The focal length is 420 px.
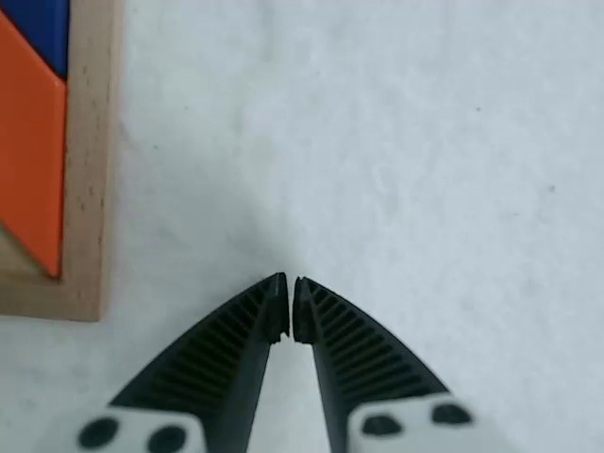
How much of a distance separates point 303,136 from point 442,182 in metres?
0.04

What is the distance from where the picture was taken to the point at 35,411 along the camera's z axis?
0.419ft

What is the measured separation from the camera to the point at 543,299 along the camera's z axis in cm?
13.9

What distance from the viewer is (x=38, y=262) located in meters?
0.12

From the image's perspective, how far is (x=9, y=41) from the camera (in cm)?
10.1

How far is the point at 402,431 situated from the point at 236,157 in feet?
0.27

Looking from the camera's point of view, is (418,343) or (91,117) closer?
(91,117)

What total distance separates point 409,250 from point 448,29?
0.07m

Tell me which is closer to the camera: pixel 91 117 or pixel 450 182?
pixel 91 117

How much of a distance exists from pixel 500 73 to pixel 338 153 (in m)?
0.05

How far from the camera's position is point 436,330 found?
5.40 inches

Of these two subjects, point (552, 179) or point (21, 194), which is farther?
point (552, 179)

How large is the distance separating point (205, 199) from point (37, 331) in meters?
0.06

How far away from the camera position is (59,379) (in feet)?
0.42

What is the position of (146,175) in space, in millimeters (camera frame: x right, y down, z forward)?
(-47, -15, 120)

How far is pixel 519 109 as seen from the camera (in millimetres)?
129

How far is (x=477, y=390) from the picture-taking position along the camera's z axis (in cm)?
14.2

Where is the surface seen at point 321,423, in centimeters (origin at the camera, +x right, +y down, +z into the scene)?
(0.3, 6.3, 13.8)

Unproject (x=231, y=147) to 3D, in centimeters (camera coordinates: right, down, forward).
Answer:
(-2.3, -2.3, 12.2)

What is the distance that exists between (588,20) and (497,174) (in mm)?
53

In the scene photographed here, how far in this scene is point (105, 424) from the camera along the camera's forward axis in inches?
2.97
